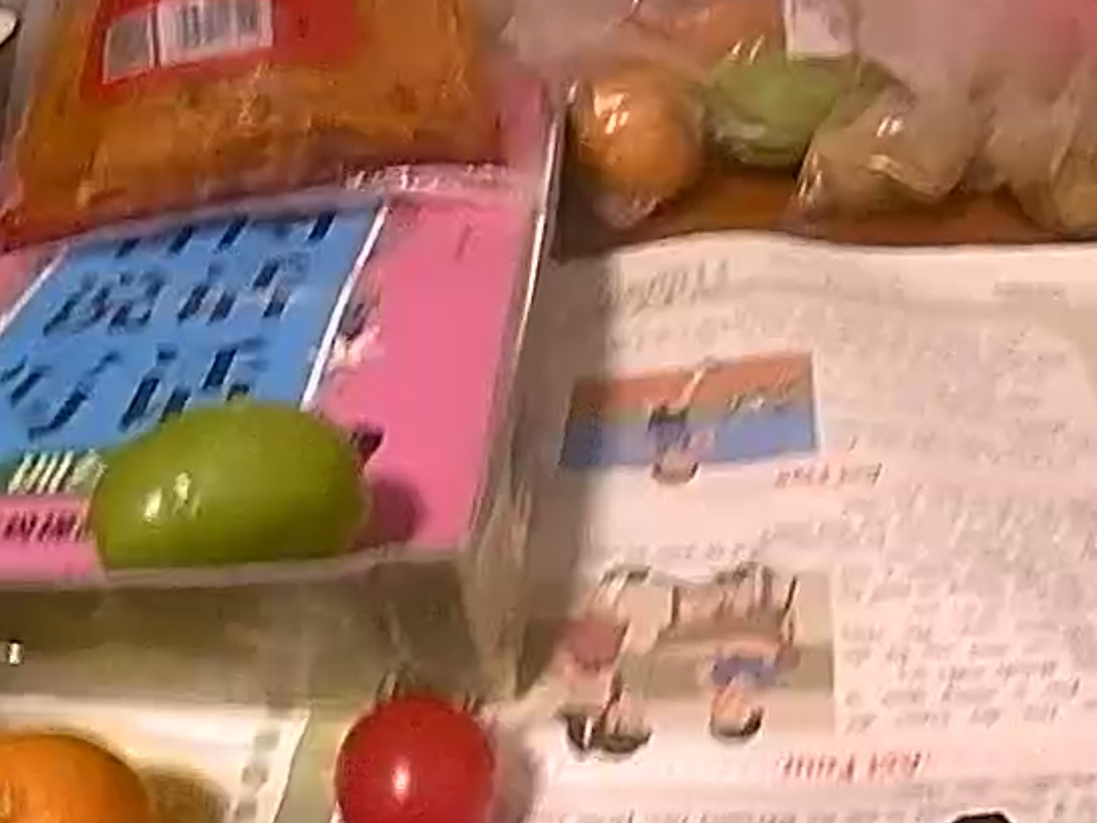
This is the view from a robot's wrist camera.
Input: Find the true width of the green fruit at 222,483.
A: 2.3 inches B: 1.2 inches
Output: B
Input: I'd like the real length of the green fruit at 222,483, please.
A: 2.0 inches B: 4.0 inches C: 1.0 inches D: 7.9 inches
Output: A
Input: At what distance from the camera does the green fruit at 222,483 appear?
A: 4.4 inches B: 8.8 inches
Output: B
